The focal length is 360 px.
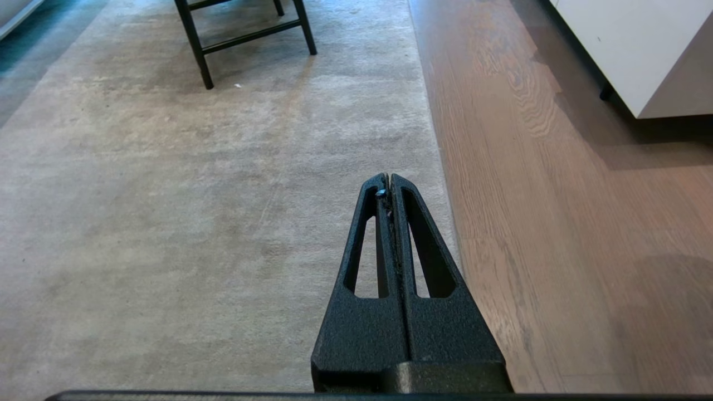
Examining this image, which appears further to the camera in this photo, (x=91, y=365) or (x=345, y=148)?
(x=345, y=148)

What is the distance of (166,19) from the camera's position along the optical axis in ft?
5.18

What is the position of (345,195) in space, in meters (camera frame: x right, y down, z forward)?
(-0.023, -0.032, 0.939)

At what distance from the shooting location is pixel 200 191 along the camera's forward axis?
0.98m

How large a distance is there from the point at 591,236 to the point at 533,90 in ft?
1.83

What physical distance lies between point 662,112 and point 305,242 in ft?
3.07

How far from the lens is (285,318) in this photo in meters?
0.76

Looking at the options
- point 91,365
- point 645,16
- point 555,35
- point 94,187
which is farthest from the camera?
point 555,35

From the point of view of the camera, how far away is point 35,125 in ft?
3.94

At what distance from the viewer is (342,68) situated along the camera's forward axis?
4.205 feet

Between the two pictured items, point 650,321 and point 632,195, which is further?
point 632,195

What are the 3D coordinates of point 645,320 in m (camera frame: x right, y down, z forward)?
(0.587, 0.226, 0.706)

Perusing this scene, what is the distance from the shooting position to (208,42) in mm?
1424

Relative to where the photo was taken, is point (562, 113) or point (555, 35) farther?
point (555, 35)

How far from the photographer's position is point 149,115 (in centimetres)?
119.1

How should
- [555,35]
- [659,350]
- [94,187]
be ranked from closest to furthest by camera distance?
[659,350] → [94,187] → [555,35]

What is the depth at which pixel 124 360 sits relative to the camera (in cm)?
73.1

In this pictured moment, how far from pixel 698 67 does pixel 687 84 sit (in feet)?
0.15

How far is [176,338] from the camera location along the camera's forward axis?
748 mm

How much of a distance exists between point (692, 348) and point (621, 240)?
9.40 inches

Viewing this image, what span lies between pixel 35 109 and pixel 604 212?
1818 millimetres

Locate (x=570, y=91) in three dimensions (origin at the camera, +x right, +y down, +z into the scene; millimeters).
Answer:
(699, -377, 1136)

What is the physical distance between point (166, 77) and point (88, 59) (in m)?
0.40
